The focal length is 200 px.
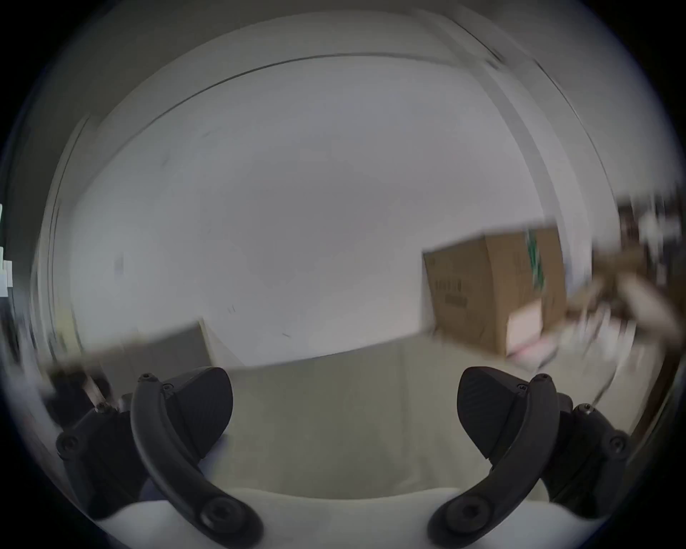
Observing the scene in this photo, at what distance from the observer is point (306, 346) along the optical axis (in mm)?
1174

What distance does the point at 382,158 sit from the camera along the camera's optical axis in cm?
121.4

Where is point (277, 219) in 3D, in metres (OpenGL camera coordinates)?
(-0.410, 0.345, -1.198)

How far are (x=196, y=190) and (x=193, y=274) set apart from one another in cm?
64.3

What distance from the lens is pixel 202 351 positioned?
104.5cm

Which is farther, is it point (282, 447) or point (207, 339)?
point (207, 339)

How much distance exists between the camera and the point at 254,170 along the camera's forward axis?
1209 mm

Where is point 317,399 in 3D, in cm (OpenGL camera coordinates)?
(-9.8, -47.0, -67.2)

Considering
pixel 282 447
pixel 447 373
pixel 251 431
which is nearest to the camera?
pixel 282 447

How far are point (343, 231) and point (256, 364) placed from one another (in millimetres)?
1022

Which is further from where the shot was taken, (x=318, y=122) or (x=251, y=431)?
(x=318, y=122)

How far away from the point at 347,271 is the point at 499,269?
0.809m

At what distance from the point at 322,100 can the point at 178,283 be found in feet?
5.920

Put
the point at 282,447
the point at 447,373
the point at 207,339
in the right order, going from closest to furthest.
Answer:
the point at 282,447
the point at 447,373
the point at 207,339

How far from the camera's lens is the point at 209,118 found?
4.055 feet

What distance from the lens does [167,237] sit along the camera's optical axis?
3.892 ft

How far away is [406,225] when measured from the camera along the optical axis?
3.952 ft

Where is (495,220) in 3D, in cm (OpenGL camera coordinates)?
(114.0, 40.6, -119.9)

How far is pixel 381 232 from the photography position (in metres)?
1.203

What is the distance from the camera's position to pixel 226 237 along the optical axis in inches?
46.91

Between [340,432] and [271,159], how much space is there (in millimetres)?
1541

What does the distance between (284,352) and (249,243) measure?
2.361 ft

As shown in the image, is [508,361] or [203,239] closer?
[508,361]
